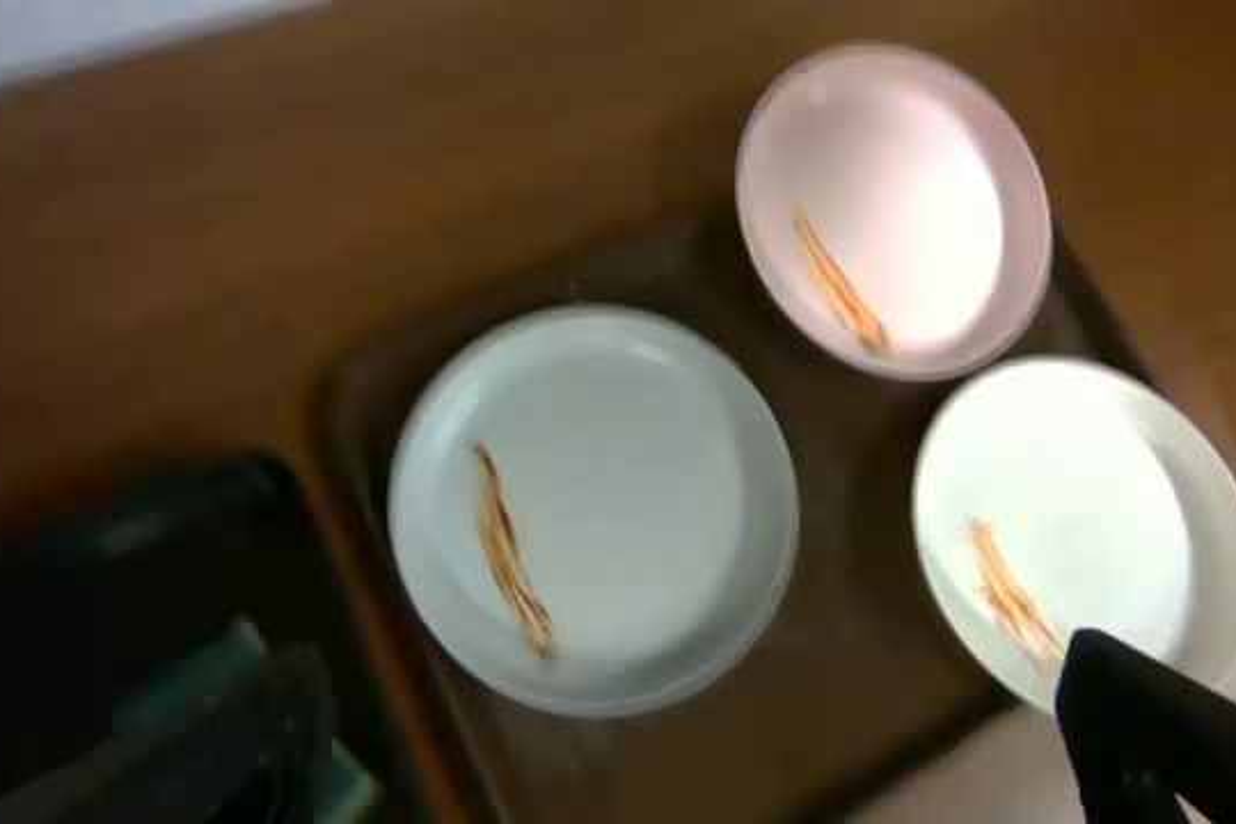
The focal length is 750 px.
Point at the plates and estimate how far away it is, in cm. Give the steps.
Location: (596, 504)
Endpoints: (592, 305), (592, 717)
Size in pixels = 717 - 305 = 412 px
Real size ≈ 19.5 cm
Depth = focal length · real size / size in pixels = 750 · 19.5 / 412 = 35.5 cm
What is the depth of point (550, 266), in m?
0.398
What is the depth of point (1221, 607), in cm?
40.4
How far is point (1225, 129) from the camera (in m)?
0.506
